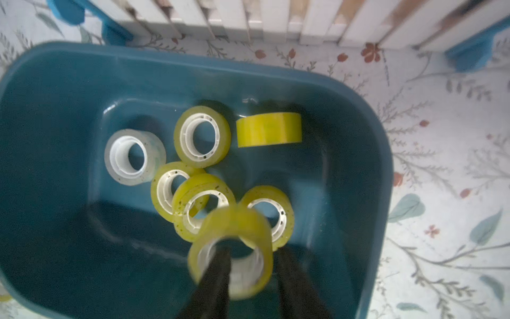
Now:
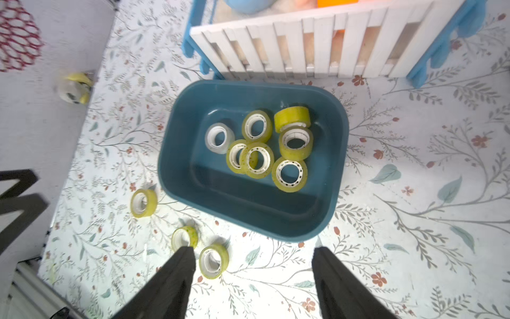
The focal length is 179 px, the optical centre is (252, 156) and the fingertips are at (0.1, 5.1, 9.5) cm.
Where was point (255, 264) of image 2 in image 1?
out of view
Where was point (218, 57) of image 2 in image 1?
out of view
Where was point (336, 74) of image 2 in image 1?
[337, 38]
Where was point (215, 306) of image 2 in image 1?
out of view
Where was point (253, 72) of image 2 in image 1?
[184, 24]
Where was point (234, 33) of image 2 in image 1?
out of view
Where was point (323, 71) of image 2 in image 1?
[319, 31]
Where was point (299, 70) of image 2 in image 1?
[274, 27]
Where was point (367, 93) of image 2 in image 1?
[385, 76]
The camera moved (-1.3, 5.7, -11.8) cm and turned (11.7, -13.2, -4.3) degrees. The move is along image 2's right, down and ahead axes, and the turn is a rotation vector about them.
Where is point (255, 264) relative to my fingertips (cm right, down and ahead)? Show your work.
Same point in image 1: out of view, so can't triangulate
Depth by eye ≈ 26.0 cm
Right of the camera ≈ 0.4 cm
Down from the camera ≈ 14.7 cm
From the fingertips = (right, down, depth) - fingertips = (0.4, 14.7, 26.0) - (0.1, 5.1, 9.5) = (0.3, 9.6, 16.5) cm
Would closing now pinch that exact spot? no
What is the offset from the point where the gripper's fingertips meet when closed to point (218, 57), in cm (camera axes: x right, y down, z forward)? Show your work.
Same point in image 1: out of view, so can't triangulate
Depth by eye ≈ 27.2 cm
Right of the camera ≈ -5.1 cm
Down from the camera ≈ -14.1 cm
From the fingertips = (right, down, depth) - fingertips = (-5.1, -14.1, 27.2) - (0.1, 5.1, 9.5) = (-5.2, -19.2, 17.7) cm
Would closing now pinch that exact spot? no
